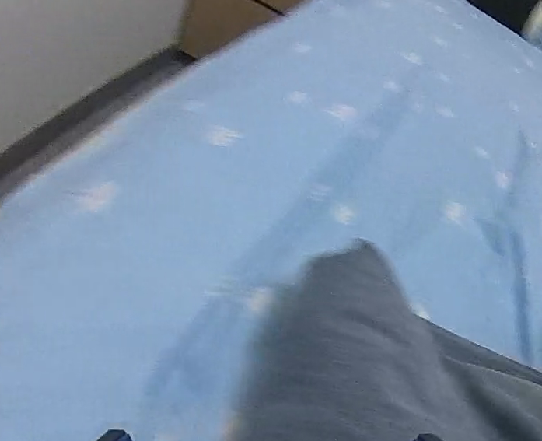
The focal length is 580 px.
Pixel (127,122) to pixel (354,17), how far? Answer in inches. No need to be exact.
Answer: Straight line: 18 inches.
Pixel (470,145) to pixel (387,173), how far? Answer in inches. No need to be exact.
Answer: Straight line: 7 inches.
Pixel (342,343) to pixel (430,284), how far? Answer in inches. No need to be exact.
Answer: Straight line: 7 inches.
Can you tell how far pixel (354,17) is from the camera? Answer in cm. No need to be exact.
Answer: Estimated at 84 centimetres.
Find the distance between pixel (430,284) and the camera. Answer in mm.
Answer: 508 millimetres from the camera.
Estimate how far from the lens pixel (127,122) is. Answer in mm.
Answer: The depth is 521 millimetres.
